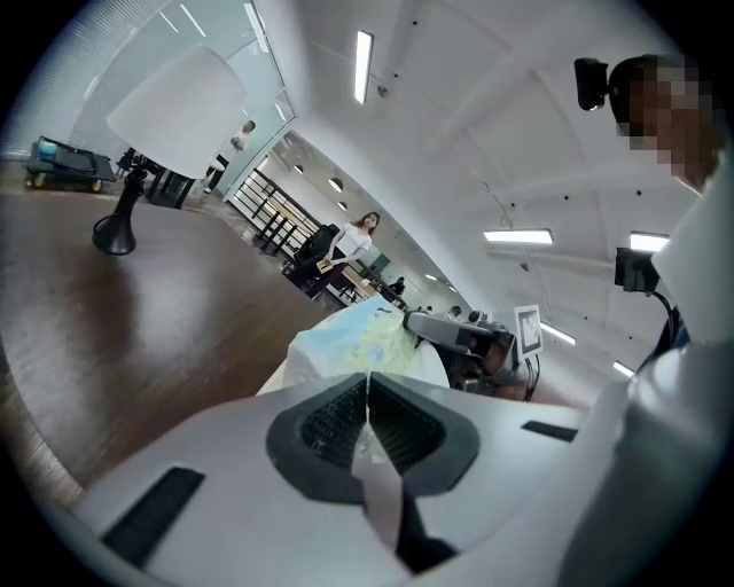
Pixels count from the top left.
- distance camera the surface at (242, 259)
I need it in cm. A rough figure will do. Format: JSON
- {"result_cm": 54}
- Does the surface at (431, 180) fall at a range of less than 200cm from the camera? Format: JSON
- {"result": false}
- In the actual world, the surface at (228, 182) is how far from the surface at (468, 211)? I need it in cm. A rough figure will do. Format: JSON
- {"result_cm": 508}
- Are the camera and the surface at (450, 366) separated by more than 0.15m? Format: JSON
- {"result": true}
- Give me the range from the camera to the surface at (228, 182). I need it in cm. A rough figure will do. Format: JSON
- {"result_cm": 258}
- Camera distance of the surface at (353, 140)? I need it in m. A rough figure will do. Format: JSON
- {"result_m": 2.87}
